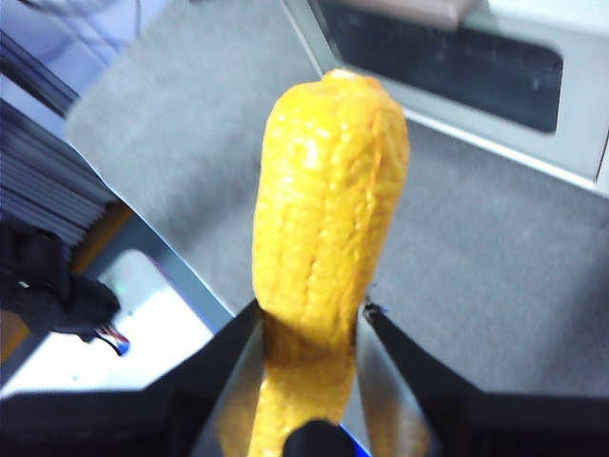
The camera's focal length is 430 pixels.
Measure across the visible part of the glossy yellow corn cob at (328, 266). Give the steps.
Real span ≈ 3.4 cm
Edges: (252, 258), (373, 272)
Span in the image = √((373 - 252)² + (272 - 258)²) = 122 px
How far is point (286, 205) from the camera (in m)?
0.107
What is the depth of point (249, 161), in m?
0.532
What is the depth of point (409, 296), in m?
0.384
